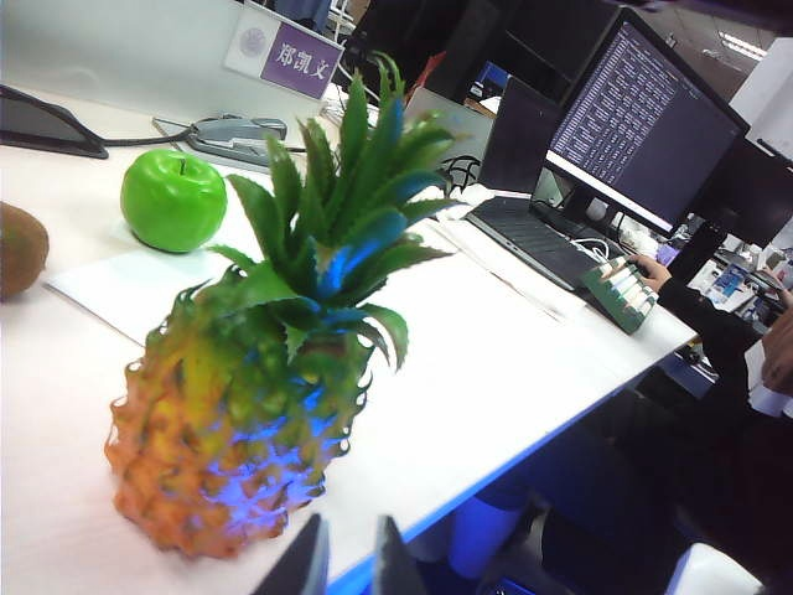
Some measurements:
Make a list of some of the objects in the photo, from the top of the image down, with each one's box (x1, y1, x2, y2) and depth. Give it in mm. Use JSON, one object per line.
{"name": "purple and white name plate", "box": [224, 2, 343, 99], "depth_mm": 747}
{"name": "black computer monitor", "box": [546, 9, 748, 237], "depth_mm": 1423}
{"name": "pineapple", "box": [105, 56, 452, 558], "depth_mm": 213}
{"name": "black laptop", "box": [466, 77, 596, 291], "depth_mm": 1134}
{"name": "black glasses", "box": [0, 84, 108, 159], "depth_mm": 513}
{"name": "green apple", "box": [120, 149, 227, 253], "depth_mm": 427}
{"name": "white paper sheet", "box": [47, 166, 271, 345], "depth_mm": 395}
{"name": "brown kiwi", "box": [0, 202, 48, 300], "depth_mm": 319}

